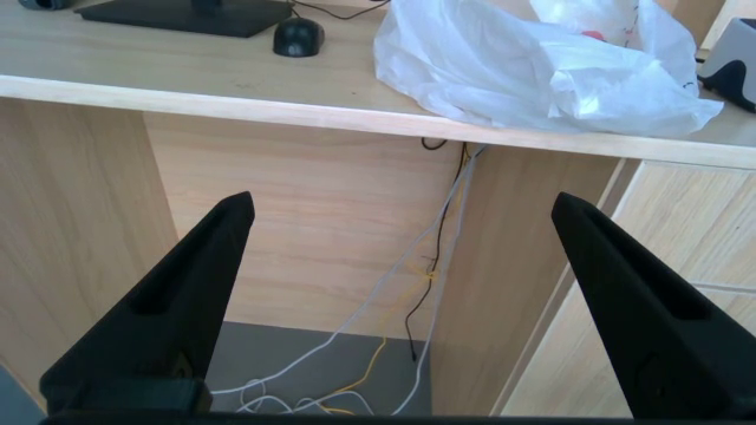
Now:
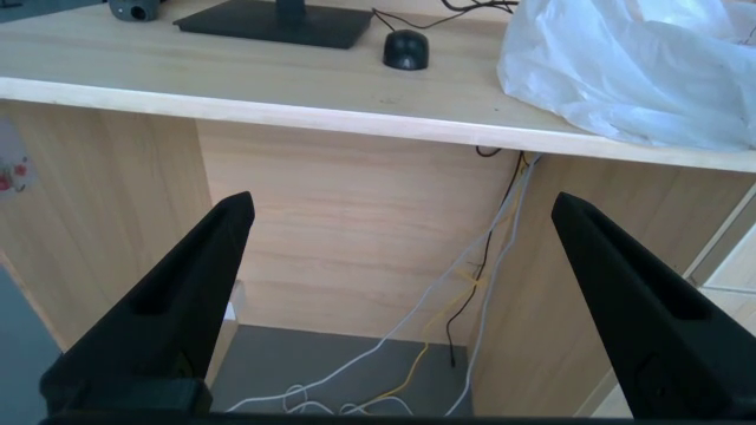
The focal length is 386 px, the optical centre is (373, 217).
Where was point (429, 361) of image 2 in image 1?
[387, 356]
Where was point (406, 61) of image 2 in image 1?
[291, 49]
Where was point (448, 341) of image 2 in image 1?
[407, 336]
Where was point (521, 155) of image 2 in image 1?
[464, 147]
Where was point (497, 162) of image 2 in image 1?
[444, 155]
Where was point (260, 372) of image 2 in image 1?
[219, 365]
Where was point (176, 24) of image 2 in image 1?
[78, 12]
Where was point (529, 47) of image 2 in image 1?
[389, 31]
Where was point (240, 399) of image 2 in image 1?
hidden
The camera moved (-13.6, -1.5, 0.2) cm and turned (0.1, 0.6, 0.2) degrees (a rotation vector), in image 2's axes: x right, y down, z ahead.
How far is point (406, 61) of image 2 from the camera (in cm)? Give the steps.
In image 1: (291, 49)
Lens distortion: small
With the camera's turn undone = (291, 49) rotated by (-0.1, -0.6, -0.2) degrees = (286, 50)
Parallax in x = 286 - 406 = -120 px
Pixels from centre = 286 - 373 = -87 px
Depth = (focal length * move right - pixels from centre * move ahead) / parallax = (386 * (-13.6) - (-87) * 0.2) / (-120) = (-5249.6 - (-17.4)) / (-120) = -5232.2 / (-120) = 43.6 cm
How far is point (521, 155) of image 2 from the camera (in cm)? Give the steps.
In image 1: (464, 147)
Lens distortion: small
With the camera's turn undone = (464, 147) rotated by (-0.1, -0.6, -0.2) degrees = (459, 148)
Parallax in x = 459 - 521 = -62 px
Pixels from centre = 459 - 373 = 86 px
Depth = (focal length * move right - pixels from centre * move ahead) / parallax = (386 * (-13.6) - 86 * 0.2) / (-62) = (-5249.6 - 17.2) / (-62) = -5266.8 / (-62) = 84.9 cm
